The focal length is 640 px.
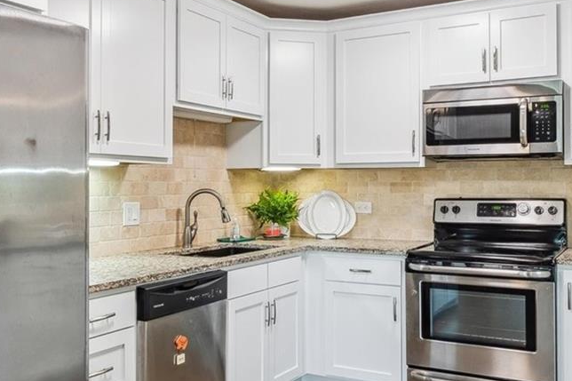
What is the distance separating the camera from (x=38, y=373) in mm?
1905

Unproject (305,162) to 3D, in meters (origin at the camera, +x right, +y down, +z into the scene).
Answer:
(0.12, -0.18, 4.23)

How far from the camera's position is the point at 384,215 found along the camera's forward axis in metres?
4.43

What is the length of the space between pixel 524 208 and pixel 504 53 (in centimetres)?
94

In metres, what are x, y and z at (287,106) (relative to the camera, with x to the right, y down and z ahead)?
(0.00, -0.55, 4.22)

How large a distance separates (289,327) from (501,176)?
5.34 ft

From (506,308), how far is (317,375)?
1236 millimetres

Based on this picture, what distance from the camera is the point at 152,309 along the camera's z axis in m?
2.66

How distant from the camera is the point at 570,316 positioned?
3.33 meters

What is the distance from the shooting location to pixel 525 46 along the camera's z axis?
372 cm

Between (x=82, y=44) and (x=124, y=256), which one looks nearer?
(x=82, y=44)

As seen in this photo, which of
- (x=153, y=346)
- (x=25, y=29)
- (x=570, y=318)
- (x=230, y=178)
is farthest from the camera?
(x=230, y=178)

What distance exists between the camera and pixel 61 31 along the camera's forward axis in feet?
6.51

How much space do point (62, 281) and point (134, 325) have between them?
2.35ft

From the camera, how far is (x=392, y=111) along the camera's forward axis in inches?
161

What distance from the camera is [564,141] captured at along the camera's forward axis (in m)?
3.66

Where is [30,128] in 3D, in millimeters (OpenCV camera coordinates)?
(-755, -183, 1870)

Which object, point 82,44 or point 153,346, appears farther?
point 153,346

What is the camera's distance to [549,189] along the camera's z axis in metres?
3.96

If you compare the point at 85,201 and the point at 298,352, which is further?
the point at 298,352

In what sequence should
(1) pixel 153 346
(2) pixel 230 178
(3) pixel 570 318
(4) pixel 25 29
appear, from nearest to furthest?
(4) pixel 25 29 → (1) pixel 153 346 → (3) pixel 570 318 → (2) pixel 230 178

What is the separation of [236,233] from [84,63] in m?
2.31

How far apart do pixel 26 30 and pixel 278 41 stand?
2.50 metres
